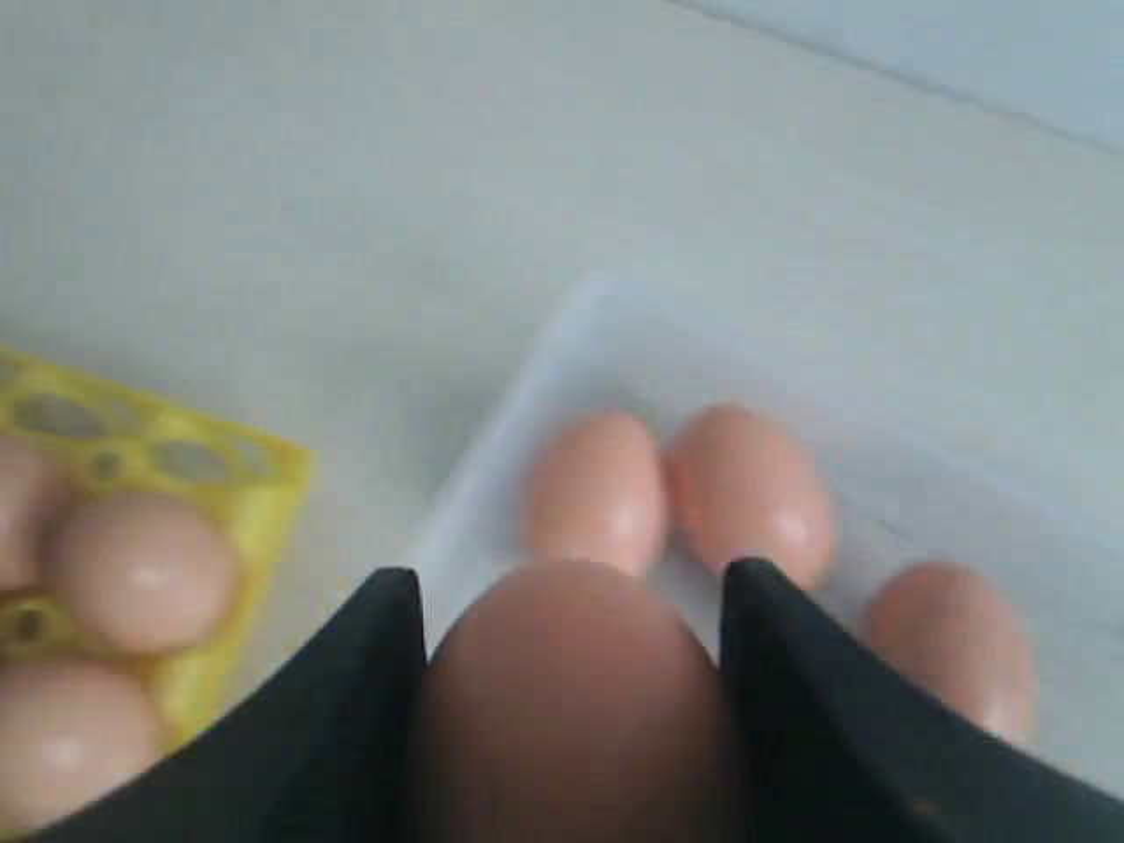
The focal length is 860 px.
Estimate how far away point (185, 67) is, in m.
0.358
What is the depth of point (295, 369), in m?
0.311
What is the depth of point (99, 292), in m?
0.325
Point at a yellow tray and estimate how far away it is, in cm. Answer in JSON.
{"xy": [118, 438], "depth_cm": 26.4}
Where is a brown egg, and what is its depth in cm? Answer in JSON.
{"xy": [575, 720], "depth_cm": 8.8}
